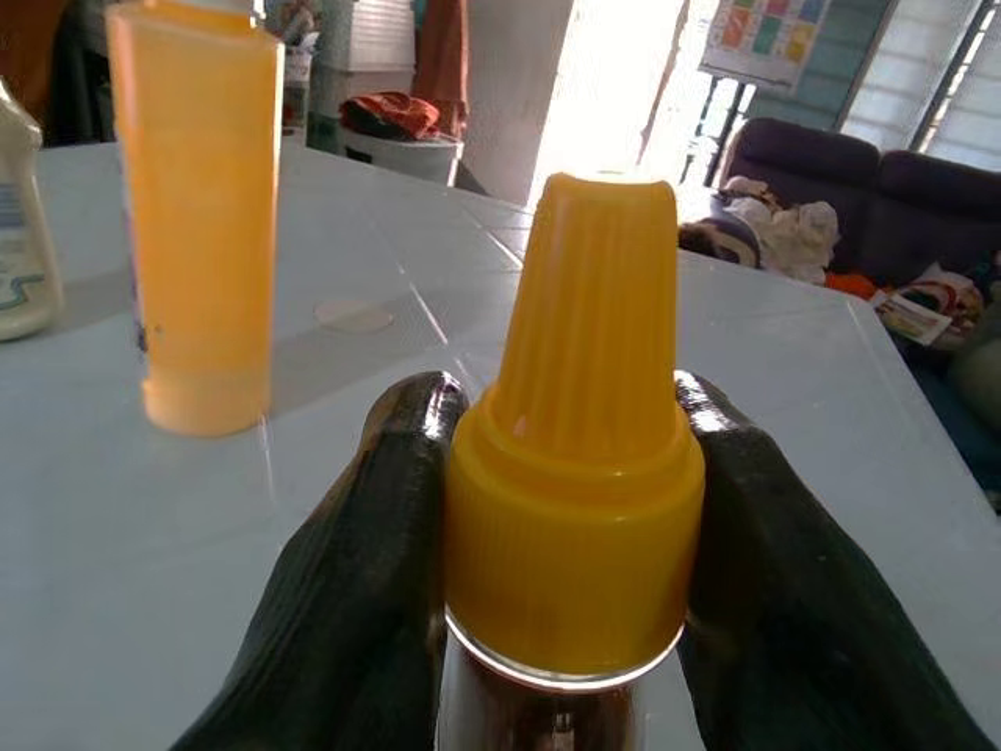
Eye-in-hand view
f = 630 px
Query: width of the yellow cone cap?
Result: roughly 2.5 cm
Query: I'm curious how long the yellow cone cap is.
Result: roughly 5.2 cm
Query: Depth to the yellow cone cap, please.
Result: roughly 6.2 cm
